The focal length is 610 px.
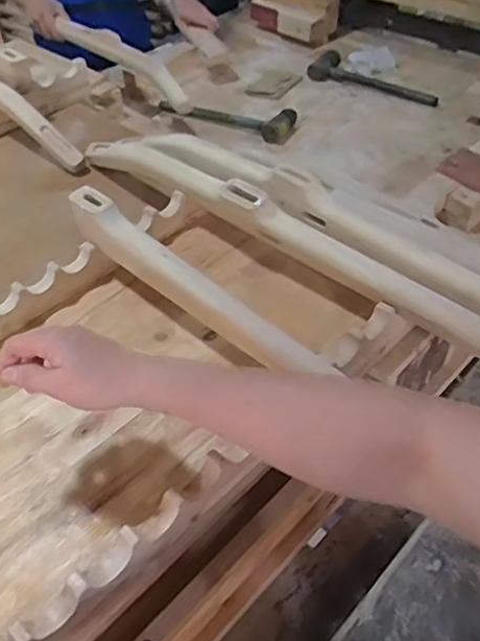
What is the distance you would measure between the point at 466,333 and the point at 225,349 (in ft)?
0.80

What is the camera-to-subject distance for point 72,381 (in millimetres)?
456

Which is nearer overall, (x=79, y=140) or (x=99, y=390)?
(x=99, y=390)

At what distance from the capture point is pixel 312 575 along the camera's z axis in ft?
2.22

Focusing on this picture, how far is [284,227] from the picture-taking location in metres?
0.70

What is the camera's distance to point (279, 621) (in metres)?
0.64

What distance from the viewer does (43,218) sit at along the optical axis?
2.908 ft

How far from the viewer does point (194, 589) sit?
58.3cm

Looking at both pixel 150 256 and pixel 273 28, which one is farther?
pixel 273 28

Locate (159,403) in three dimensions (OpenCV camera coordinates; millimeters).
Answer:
(-60, 62, 448)

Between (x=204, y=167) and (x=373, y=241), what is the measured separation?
254 mm

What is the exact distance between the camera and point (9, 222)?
91.0 centimetres

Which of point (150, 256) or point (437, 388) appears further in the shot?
point (437, 388)

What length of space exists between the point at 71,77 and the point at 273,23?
2.181 ft

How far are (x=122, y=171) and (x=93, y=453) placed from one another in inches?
20.45

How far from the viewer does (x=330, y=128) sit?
1.30 meters

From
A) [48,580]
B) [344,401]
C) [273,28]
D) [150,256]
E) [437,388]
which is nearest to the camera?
[344,401]

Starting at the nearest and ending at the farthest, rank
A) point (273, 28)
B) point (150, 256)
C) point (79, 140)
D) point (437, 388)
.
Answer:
point (150, 256), point (437, 388), point (79, 140), point (273, 28)

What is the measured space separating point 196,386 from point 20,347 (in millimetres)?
151

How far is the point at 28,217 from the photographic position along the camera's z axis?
90.8cm

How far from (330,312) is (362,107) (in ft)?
2.69

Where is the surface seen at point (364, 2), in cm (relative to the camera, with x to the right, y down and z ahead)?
(34.5, -88.0, 168.9)

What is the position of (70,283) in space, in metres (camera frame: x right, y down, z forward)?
(-0.205, -0.045, 0.726)
